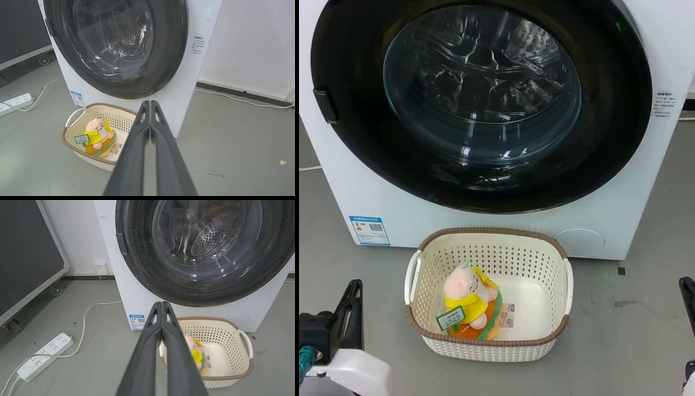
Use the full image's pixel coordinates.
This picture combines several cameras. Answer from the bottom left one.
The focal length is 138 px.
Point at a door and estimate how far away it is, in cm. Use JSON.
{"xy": [144, 270], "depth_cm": 44.6}
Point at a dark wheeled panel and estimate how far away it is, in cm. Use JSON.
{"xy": [18, 256], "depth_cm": 70.8}
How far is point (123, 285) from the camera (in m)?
0.526
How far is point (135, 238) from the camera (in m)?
0.395
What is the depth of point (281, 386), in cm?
49.2
